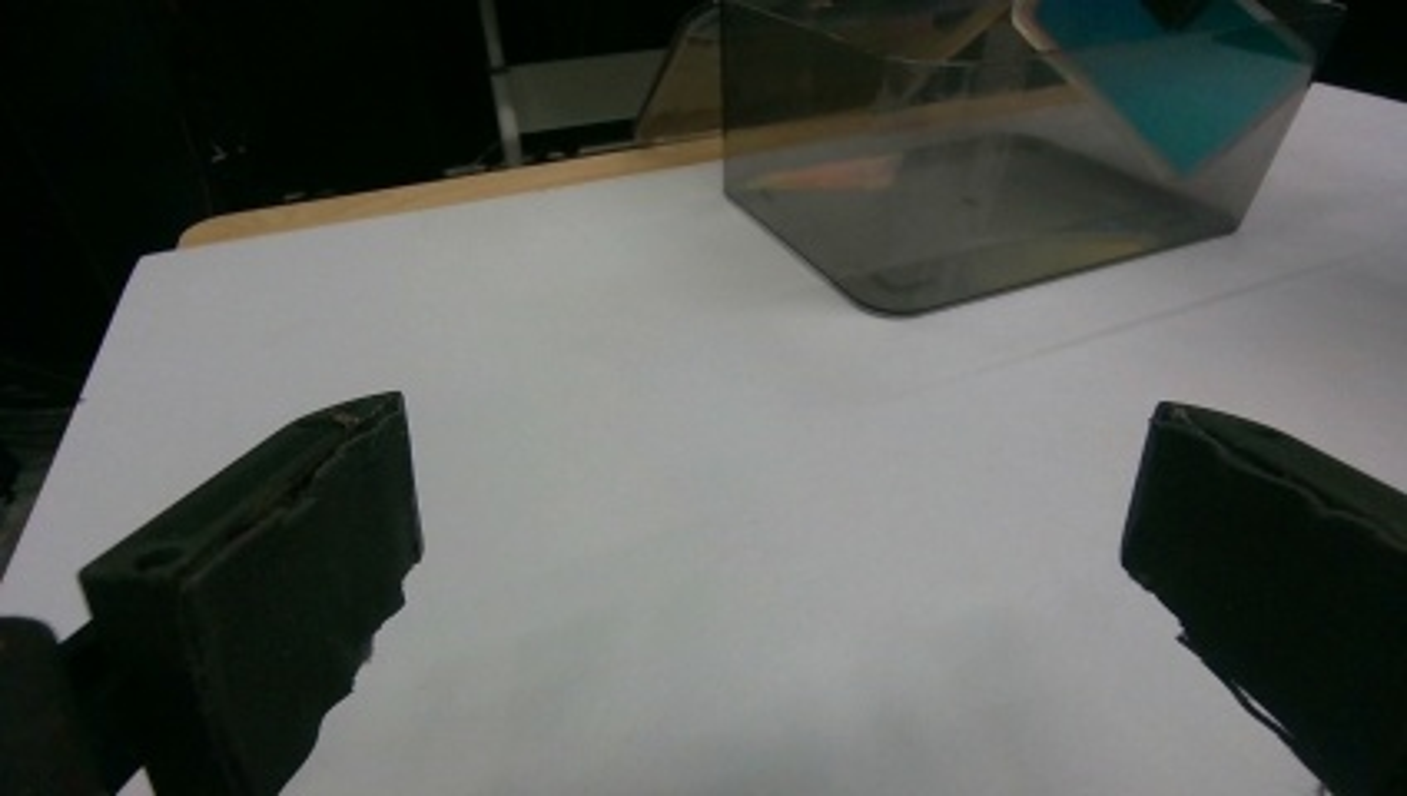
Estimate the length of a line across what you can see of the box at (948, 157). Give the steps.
Physical size ≈ 25.6 cm
Edges: (725, 157), (1272, 157)
Size in the image = 1272 - 725 = 547 px
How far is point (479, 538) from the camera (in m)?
0.21
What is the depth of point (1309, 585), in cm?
6.6
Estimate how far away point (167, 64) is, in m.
1.19
